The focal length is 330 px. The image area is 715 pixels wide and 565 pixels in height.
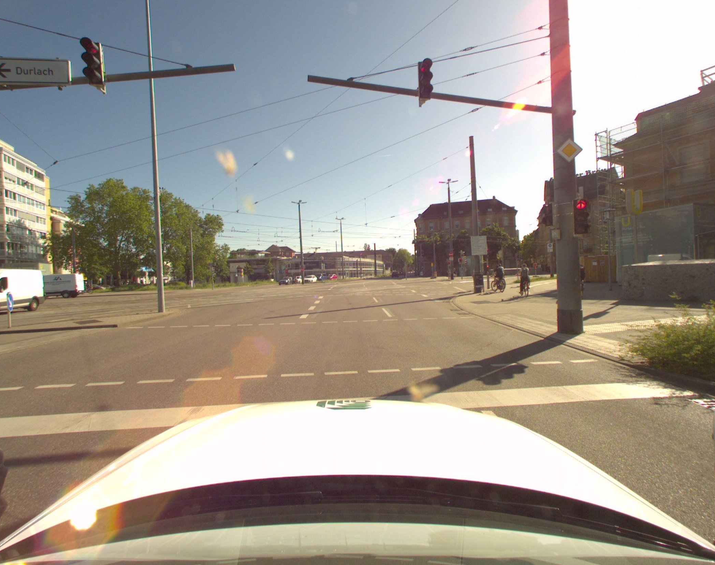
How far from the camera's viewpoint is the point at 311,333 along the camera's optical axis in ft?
28.9

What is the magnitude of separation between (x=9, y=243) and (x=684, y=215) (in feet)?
255

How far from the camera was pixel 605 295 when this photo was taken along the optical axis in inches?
601

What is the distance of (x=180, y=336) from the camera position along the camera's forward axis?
857 centimetres

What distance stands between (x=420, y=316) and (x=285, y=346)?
6.19 metres

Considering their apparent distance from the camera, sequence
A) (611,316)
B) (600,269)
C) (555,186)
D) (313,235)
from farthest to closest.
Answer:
(313,235)
(600,269)
(611,316)
(555,186)

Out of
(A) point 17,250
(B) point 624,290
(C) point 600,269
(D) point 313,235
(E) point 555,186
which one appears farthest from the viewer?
(A) point 17,250

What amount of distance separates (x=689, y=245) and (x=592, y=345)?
1688 cm

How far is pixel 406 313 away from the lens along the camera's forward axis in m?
13.2

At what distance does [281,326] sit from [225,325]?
6.52 ft

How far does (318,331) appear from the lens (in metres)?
9.24

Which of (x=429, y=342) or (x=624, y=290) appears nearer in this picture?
(x=429, y=342)

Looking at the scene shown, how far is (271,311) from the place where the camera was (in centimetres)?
1473

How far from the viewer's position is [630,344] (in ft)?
18.7

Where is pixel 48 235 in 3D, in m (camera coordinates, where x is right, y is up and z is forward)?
(-60.86, 9.07, 61.32)

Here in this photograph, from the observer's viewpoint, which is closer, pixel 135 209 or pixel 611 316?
pixel 611 316

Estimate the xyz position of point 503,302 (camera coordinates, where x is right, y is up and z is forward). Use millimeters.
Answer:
(6546, -897, 15359)

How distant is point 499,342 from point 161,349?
7372mm

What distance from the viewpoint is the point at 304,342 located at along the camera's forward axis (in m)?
7.61

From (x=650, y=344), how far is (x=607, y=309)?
22.4 ft

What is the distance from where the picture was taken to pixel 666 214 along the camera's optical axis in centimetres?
1866

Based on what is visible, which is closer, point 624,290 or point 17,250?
point 624,290

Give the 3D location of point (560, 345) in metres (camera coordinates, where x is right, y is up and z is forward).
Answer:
(4.14, -1.27, 7.06)
